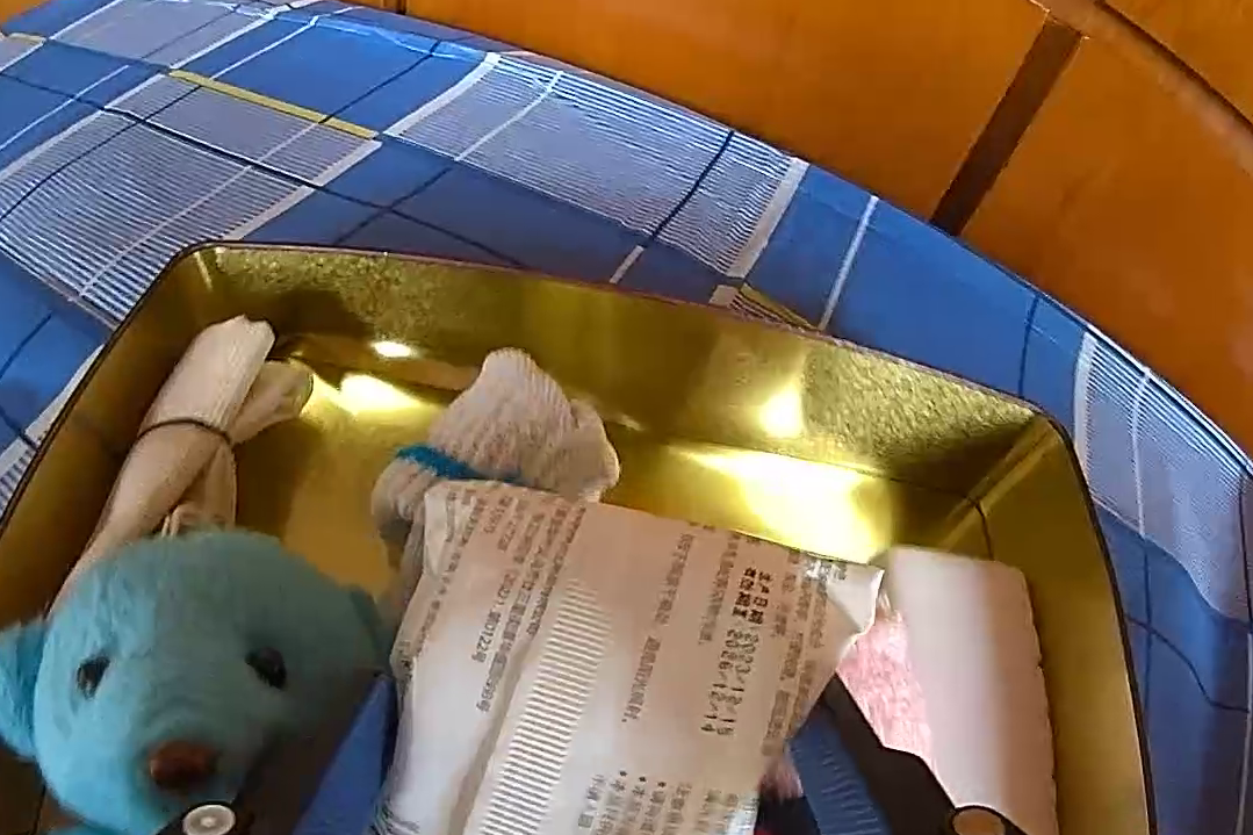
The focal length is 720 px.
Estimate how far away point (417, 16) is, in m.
0.385
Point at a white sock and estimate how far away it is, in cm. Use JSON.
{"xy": [515, 432], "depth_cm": 14.4}
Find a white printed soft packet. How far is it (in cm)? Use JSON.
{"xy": [598, 747], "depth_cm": 10.0}
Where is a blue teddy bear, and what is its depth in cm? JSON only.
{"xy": [178, 677], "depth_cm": 9.3}
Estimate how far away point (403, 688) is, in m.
0.109
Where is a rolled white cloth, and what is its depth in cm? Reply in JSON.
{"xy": [192, 432], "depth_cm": 15.0}
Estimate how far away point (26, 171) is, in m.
0.240
